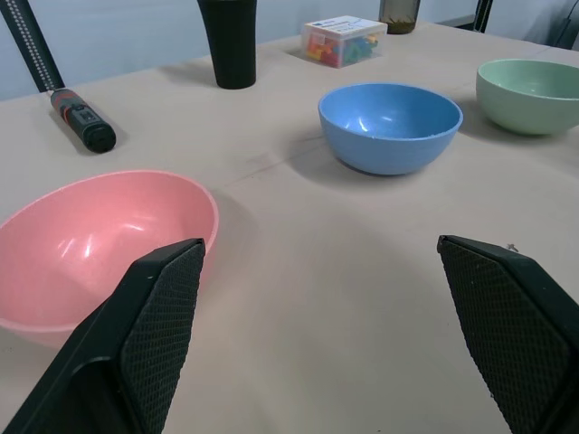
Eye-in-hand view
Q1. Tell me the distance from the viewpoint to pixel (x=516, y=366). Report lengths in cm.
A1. 6.9 cm

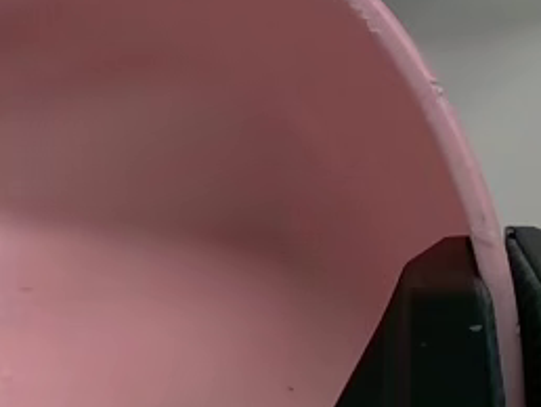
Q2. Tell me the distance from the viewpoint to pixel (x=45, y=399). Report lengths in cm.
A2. 14.2 cm

